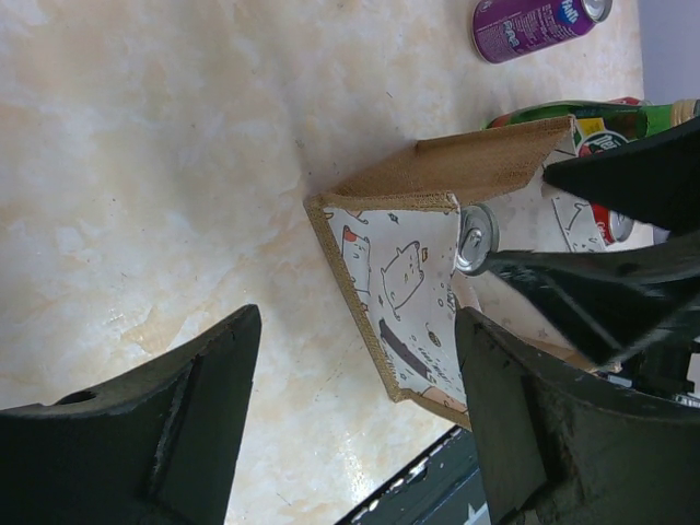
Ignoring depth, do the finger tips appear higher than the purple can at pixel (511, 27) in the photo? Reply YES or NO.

NO

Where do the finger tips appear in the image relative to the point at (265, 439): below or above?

above

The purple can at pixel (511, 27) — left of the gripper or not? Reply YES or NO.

NO

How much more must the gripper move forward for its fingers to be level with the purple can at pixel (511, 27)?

roughly 346 millimetres

